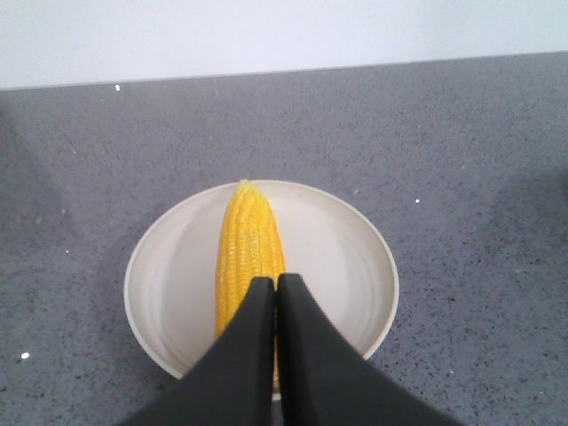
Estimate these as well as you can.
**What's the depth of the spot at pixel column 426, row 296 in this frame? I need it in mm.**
335 millimetres

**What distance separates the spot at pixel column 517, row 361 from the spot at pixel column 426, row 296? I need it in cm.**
7.0 centimetres

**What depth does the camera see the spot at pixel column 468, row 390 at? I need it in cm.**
28.1 centimetres

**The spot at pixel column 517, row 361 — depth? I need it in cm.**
29.5 centimetres

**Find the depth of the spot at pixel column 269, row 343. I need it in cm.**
9.6 centimetres

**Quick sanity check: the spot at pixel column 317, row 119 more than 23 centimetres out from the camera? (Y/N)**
Y

